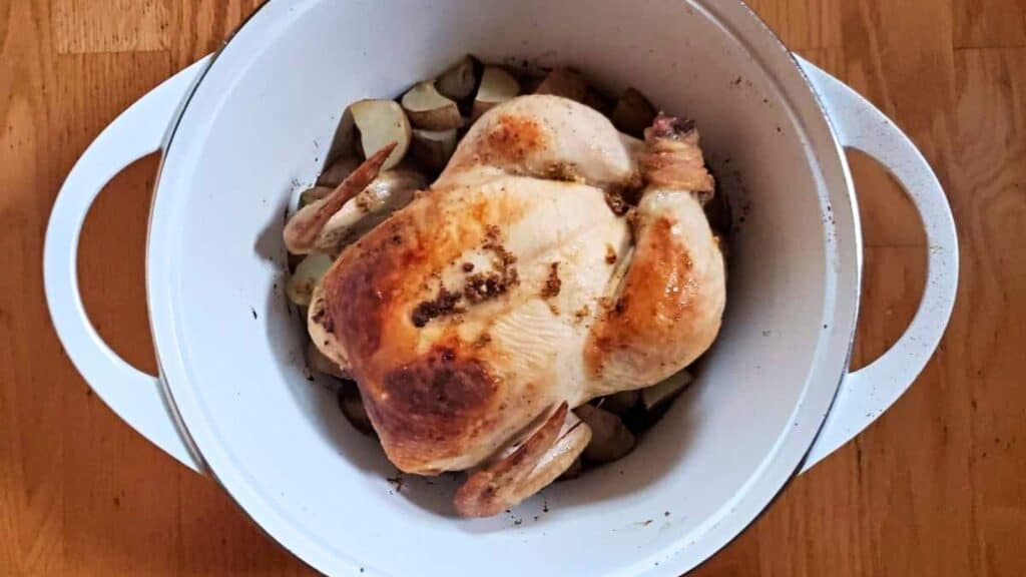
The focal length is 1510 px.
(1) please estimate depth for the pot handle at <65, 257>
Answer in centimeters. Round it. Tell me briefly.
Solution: Maybe 58 cm.
